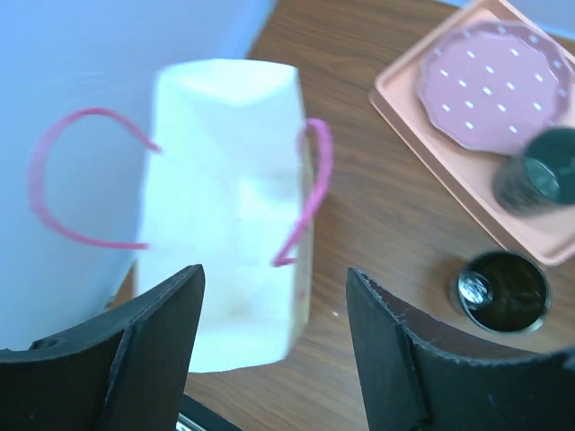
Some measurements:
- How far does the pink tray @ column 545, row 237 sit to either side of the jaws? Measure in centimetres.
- 33.4 centimetres right
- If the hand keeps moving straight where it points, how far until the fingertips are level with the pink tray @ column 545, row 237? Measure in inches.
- 7.7 inches
